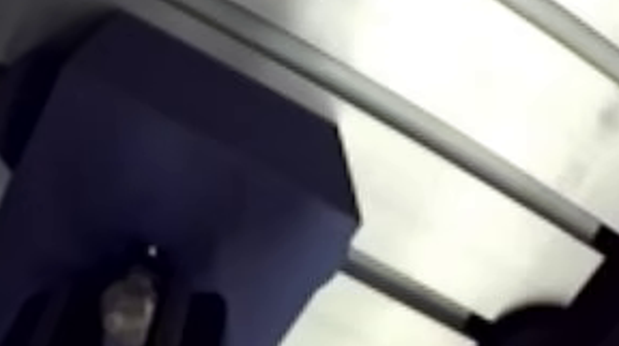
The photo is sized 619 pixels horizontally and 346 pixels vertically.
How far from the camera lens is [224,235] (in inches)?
7.21

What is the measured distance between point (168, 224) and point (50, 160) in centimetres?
3.0

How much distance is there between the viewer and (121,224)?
0.592 ft

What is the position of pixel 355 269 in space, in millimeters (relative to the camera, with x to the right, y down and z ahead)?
(15, 32, 275)

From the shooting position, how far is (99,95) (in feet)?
0.569

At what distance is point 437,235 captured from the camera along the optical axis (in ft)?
0.863

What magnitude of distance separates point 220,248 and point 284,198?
18 millimetres

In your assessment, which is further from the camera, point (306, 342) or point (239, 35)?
point (306, 342)

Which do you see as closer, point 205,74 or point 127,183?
point 127,183

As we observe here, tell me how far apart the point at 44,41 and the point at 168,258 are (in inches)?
3.65

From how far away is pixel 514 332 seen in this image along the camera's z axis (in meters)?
0.269

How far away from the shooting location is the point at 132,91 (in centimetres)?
17.7

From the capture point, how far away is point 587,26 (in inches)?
9.60

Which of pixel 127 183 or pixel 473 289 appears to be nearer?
pixel 127 183

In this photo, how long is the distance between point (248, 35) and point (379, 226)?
73 mm

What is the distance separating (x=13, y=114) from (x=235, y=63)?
0.067 m

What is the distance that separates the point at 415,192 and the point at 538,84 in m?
0.051

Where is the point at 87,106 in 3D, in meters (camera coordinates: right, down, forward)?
(-0.048, -0.015, 0.173)

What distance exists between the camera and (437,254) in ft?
0.872

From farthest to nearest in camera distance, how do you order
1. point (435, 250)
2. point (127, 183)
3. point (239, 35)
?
point (435, 250), point (239, 35), point (127, 183)

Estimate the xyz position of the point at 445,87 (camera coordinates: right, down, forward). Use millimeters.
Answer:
(41, -26, 245)

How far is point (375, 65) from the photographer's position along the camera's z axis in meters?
0.242

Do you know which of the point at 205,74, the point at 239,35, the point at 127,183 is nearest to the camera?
the point at 127,183
